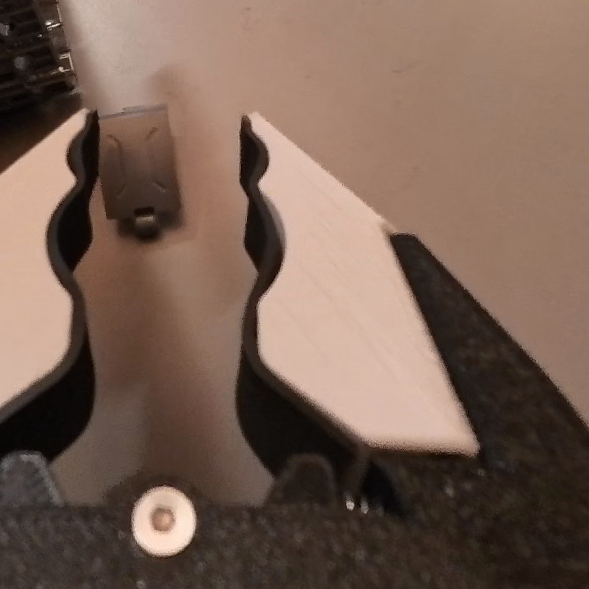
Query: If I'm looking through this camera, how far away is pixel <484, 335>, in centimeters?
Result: 8.6 centimeters.
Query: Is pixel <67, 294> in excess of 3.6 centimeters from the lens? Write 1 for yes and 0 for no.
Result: 1
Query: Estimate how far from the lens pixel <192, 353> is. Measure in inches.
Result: Close to 6.6 inches.
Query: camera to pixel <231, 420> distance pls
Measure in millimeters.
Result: Its depth is about 166 millimeters.
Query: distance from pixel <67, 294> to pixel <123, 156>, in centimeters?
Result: Approximately 10.1 centimeters.
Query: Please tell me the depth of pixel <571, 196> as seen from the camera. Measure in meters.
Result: It's roughly 0.191 meters from the lens.
